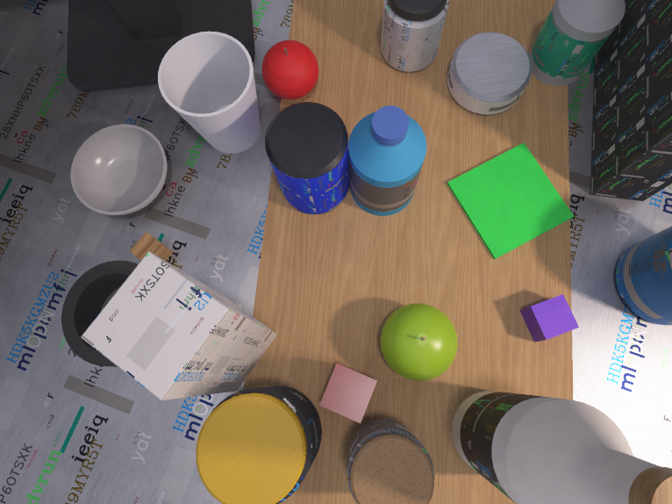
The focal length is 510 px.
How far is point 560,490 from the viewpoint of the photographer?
0.891 ft

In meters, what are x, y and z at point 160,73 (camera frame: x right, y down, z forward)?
(-0.162, -0.166, 0.473)

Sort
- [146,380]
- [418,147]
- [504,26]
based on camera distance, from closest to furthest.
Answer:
[146,380] → [418,147] → [504,26]

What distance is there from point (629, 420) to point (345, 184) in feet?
1.159

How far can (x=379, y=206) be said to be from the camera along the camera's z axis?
515 millimetres

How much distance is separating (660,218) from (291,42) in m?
0.426

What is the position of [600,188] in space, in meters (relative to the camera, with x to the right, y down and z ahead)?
(0.269, -0.065, 0.520)

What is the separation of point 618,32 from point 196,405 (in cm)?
56.9

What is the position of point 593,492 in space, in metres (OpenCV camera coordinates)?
(0.123, 0.115, 0.245)

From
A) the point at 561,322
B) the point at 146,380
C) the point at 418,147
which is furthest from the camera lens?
the point at 561,322

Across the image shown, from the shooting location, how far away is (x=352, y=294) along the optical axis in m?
0.526

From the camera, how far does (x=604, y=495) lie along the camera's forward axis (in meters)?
0.235

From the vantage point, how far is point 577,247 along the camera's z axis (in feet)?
1.732

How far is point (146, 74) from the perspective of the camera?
586mm

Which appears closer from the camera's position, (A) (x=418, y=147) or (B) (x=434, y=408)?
(A) (x=418, y=147)

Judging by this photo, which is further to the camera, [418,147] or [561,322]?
[561,322]

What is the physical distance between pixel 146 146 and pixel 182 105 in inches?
3.18

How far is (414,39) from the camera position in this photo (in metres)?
0.521

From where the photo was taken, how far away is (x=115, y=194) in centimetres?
55.9

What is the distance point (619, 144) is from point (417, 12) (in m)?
0.230

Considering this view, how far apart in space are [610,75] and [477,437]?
0.394m

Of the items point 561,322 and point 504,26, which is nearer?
point 561,322

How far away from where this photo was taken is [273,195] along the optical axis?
0.555m
